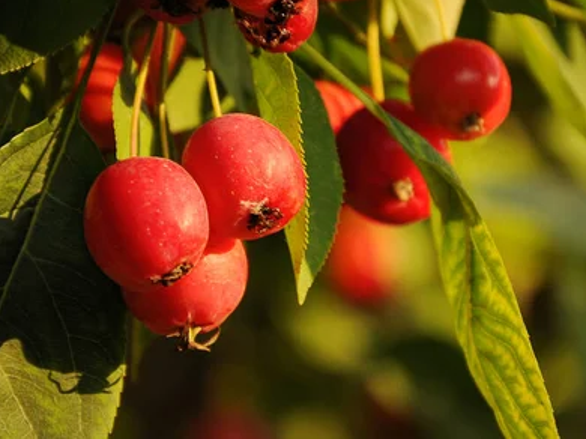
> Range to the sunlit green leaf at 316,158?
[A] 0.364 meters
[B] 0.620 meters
[A] 0.364 meters
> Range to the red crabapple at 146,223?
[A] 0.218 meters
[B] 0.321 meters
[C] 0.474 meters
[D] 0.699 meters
[B] 0.321 meters
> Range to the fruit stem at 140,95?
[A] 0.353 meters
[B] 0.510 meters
[A] 0.353 meters
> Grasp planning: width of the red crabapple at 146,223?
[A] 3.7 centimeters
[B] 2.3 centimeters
[B] 2.3 centimeters
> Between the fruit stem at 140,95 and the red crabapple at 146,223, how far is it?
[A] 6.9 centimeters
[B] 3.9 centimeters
[B] 3.9 centimeters
